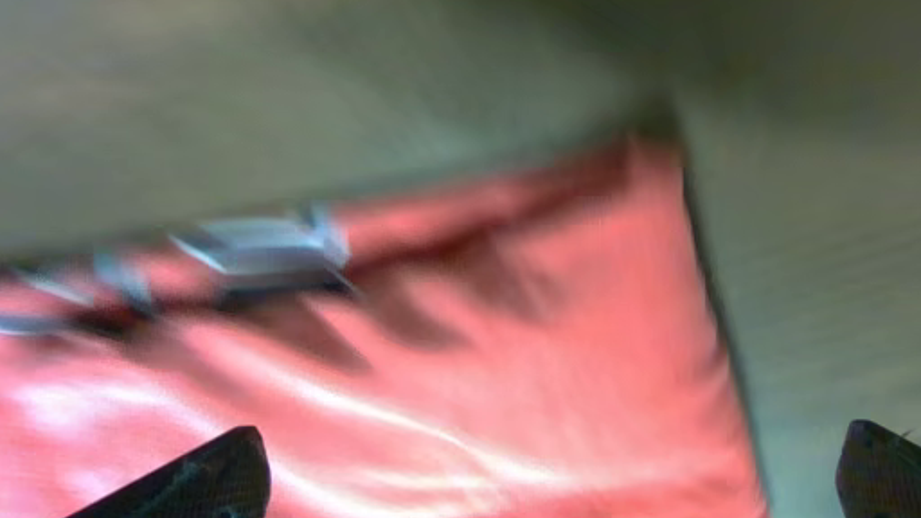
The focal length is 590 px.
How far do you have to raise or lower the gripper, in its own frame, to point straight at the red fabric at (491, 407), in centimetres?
5.3 cm down
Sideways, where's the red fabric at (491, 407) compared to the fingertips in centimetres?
1.9 cm left
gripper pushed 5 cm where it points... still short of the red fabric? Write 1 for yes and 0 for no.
1
